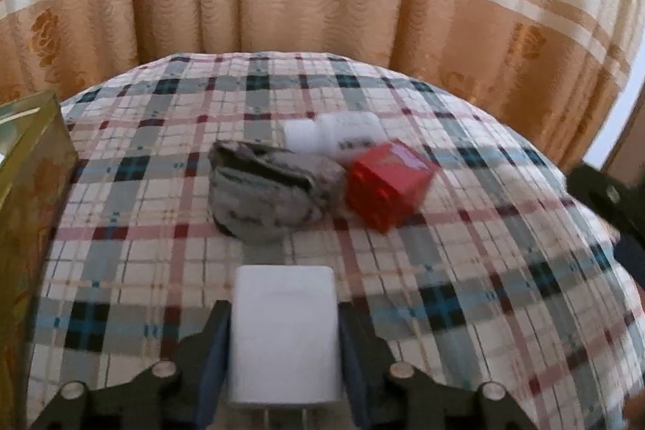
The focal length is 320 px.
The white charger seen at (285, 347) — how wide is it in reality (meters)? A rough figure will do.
0.04
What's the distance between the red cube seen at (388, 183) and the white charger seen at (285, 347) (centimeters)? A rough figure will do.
9
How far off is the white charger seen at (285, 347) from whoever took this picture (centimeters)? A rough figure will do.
10
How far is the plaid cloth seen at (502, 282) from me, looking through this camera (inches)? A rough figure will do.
6
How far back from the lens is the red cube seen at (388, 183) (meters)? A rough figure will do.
0.14
